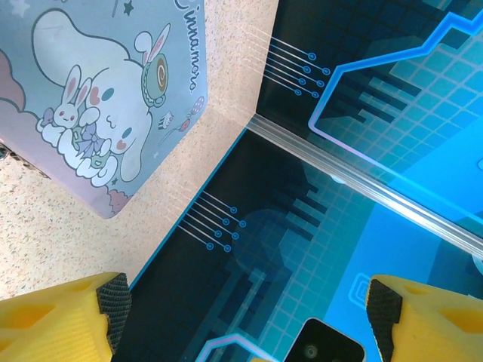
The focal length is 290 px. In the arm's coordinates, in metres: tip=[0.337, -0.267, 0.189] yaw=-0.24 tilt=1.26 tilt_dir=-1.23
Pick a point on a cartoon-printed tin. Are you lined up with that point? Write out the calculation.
Cartoon-printed tin: at (103, 78)
Going straight down, the gripper lands: left of the picture
Offset right in the picture: about 0.042 m
Offset up in the picture: about -0.025 m
Picture right, in the arm's axes = (cos(yaw), sin(yaw)) = (cos(-0.24), sin(-0.24)) = (0.971, -0.238)
Picture up, in the arm's axes = (-sin(yaw), cos(yaw)) = (0.238, 0.971)
Move = offset right * picture right + offset up * picture up = 0.042 * (0.971, -0.238) + (-0.025) * (0.238, 0.971) = (0.035, -0.034) m
Target = tip + move = (0.337, -0.267) + (0.035, -0.034) = (0.372, -0.301) m
Length of the move = sqrt(0.035^2 + (-0.034)^2) = 0.049 m
Lined up (within 0.02 m)? 0.049 >= 0.02, so no
